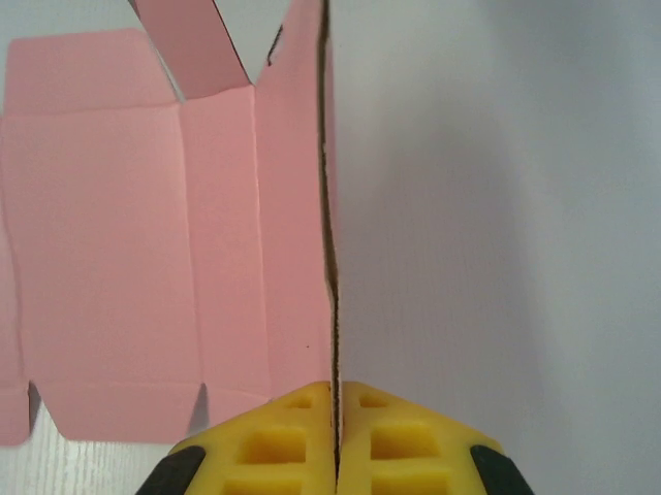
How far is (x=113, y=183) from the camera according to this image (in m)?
0.247

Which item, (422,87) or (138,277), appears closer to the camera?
(138,277)

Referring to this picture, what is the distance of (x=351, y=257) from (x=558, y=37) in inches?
9.99

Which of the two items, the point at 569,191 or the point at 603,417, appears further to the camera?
the point at 569,191

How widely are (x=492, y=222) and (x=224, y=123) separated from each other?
18.7cm

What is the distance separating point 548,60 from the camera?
12.49 inches

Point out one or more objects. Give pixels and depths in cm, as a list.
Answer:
- paper box (124, 258): 24.2 cm

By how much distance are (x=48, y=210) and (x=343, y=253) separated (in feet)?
0.604

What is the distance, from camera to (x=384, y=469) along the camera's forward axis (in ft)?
0.195

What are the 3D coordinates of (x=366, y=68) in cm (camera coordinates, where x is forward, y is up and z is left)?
(30.0, 13.3, -2.5)

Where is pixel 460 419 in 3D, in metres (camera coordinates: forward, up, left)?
(0.242, -0.104, -0.077)

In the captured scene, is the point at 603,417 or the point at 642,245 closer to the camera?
the point at 603,417

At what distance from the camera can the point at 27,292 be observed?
0.237 m

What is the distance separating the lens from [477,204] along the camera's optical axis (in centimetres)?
27.9

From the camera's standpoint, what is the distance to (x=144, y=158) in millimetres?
247

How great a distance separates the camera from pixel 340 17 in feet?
1.016

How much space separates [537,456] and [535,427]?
0.016 meters

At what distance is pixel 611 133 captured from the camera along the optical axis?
305mm
